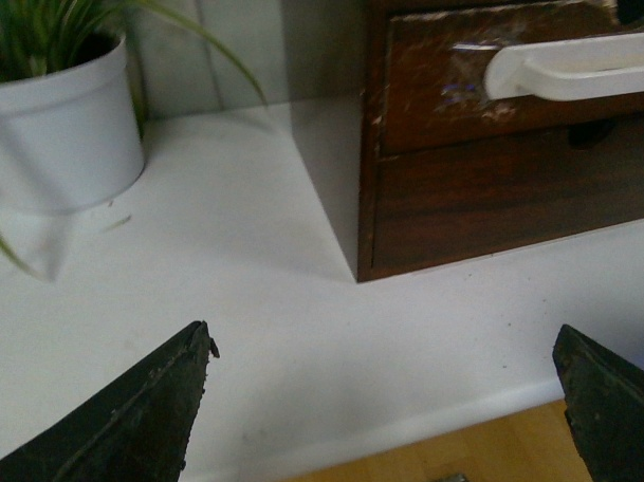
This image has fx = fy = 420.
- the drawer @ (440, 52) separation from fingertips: 18.5 cm
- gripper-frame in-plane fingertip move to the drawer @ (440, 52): right by 4.5 cm, then up by 5.1 cm
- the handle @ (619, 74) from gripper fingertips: 21.7 cm
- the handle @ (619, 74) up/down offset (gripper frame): up by 4.1 cm
